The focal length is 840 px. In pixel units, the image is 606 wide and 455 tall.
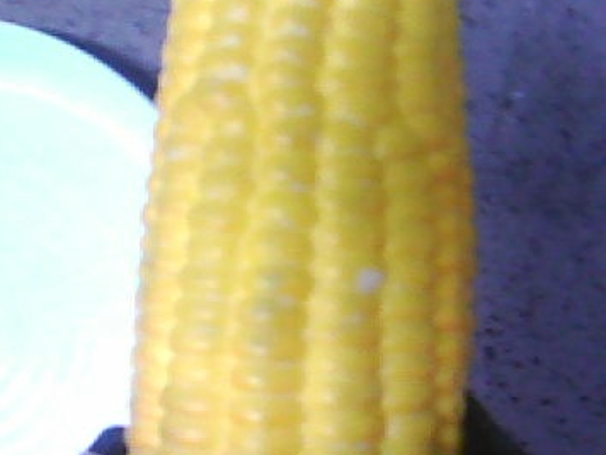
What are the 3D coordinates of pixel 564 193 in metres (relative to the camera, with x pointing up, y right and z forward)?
(0.009, 0.068, 0.222)

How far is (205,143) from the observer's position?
0.096 metres

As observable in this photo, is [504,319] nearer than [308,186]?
No

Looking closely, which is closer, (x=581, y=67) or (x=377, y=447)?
(x=377, y=447)

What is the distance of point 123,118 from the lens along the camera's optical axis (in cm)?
22.6

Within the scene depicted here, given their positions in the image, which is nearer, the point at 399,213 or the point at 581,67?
the point at 399,213

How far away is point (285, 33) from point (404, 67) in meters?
0.014

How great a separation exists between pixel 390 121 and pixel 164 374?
38 mm

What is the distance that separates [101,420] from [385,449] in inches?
6.15

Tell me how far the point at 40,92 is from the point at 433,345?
0.575 ft

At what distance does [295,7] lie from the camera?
98 millimetres

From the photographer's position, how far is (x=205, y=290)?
0.092m

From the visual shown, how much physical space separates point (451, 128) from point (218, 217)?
0.100 ft

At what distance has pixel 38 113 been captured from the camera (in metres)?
0.238

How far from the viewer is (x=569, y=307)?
21.9cm

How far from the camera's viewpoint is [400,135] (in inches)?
3.77

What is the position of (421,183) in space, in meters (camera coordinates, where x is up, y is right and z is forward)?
(0.005, 0.013, 0.096)

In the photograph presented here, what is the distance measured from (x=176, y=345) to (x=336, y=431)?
0.020m

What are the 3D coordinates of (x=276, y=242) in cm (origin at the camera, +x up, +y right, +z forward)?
(-0.2, -0.3, 9.1)

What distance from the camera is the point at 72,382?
0.760 ft

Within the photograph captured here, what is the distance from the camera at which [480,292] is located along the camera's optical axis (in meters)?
0.222
